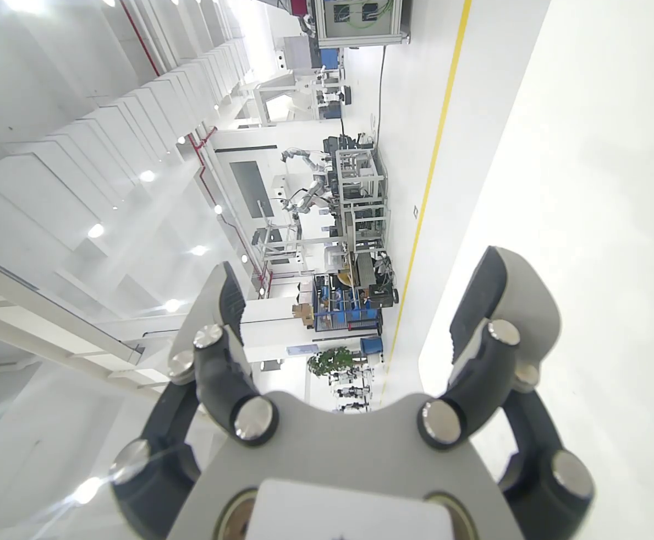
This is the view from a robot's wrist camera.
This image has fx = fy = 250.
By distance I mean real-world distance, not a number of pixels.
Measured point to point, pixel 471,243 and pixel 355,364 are 20.3 feet apart.
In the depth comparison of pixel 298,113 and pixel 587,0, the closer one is pixel 587,0.
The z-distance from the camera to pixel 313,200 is 13.9 feet.
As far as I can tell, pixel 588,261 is 0.7 feet from the camera.
